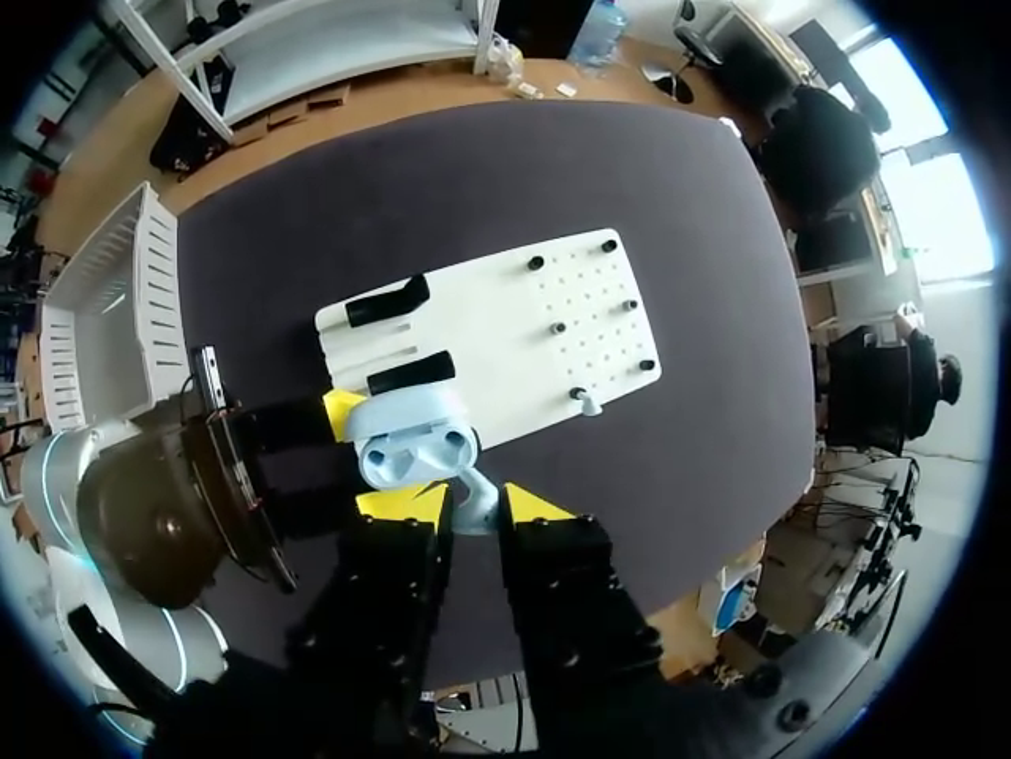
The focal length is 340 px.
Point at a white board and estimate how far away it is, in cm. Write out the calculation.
Location: (493, 309)
Opposite edges: (463, 263), (518, 436)
Apparent span = sqrt((518 - 463)^2 + (436 - 263)^2) = 182 px
Actual span ≈ 15.8 cm
Depth = focal length * actual span / apparent span = 340 * 15.8 / 182 = 29.5 cm
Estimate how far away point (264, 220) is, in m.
0.259
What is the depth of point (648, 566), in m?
0.319
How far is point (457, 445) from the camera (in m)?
0.136
